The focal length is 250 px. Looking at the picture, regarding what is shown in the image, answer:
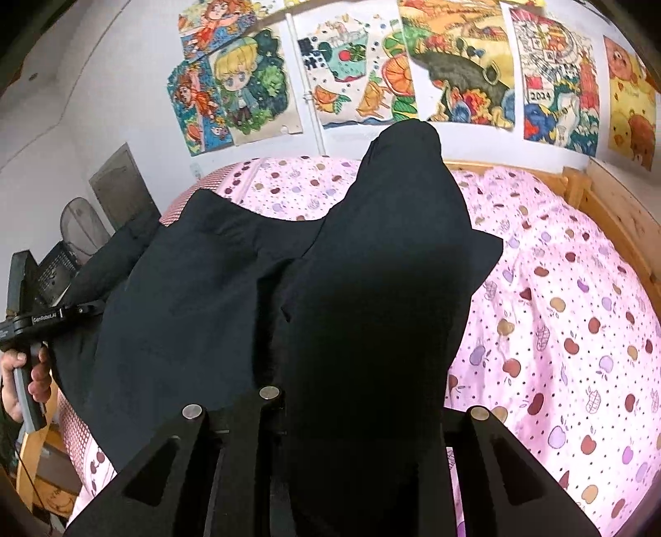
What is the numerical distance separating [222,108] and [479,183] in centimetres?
74.8

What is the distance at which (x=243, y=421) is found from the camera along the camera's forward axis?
0.218 ft

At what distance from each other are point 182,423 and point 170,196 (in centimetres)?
125.5

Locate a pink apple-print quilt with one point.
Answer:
[557, 310]

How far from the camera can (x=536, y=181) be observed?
14.17 inches

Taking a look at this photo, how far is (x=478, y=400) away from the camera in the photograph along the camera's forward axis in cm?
16.9

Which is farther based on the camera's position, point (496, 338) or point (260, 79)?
point (260, 79)

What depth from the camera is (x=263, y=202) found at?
445 millimetres

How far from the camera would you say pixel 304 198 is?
1.446 feet

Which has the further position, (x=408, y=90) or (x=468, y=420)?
(x=408, y=90)

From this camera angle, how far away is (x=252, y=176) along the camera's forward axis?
0.484 meters

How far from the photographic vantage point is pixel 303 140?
0.644 m

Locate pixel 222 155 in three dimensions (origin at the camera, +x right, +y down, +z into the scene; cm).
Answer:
(-38.1, -42.2, 75.0)

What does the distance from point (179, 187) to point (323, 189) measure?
0.849 meters

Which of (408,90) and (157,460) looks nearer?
(157,460)

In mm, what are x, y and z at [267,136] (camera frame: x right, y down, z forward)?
(-195, -423, 661)

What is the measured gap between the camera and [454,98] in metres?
0.434

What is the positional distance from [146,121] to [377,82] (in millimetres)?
949
